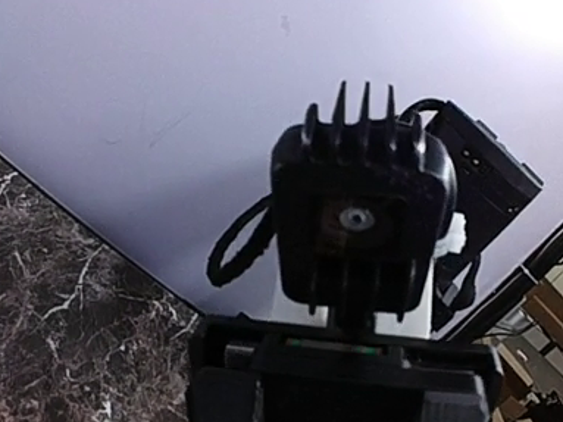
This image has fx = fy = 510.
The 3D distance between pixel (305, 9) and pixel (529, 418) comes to 358.5 cm.
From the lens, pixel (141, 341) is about 59.2 cm away.
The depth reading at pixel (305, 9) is 64.5 cm.
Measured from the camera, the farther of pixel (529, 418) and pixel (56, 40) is pixel (529, 418).
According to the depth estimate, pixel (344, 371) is 14.4 cm from the camera.
